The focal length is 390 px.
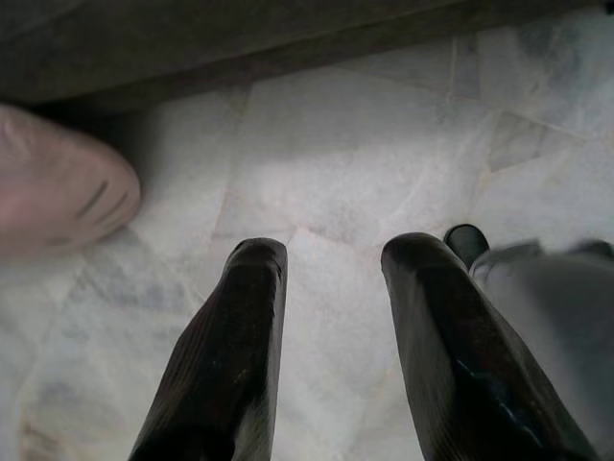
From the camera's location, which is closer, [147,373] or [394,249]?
[394,249]

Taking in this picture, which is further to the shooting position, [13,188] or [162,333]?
[162,333]

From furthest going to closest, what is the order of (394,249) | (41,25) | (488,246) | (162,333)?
(162,333)
(488,246)
(41,25)
(394,249)

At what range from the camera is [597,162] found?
58.8 centimetres

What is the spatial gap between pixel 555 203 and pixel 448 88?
0.244m

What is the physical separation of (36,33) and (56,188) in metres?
0.225

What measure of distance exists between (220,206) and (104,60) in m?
0.338

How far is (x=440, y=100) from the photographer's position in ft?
2.036

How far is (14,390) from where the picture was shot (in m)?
0.818

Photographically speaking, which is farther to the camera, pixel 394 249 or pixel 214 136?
pixel 214 136

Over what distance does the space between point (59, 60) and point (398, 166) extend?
0.471 metres

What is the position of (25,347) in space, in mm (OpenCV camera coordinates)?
(-592, 245, 805)

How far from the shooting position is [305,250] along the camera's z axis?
669 mm

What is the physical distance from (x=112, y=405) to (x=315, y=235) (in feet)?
1.769

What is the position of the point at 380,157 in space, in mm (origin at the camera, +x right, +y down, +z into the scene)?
(115, -119, 640)

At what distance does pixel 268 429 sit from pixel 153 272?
714mm

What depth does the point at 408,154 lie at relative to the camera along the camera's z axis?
0.632 m

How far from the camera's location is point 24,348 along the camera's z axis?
2.642 ft

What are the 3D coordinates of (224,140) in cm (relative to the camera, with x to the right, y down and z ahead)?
(-15.2, -15.7, 69.1)

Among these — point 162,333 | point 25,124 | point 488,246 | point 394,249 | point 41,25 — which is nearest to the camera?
point 394,249

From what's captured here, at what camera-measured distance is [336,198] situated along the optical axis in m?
0.657

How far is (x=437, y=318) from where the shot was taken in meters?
0.065

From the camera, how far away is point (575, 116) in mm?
593
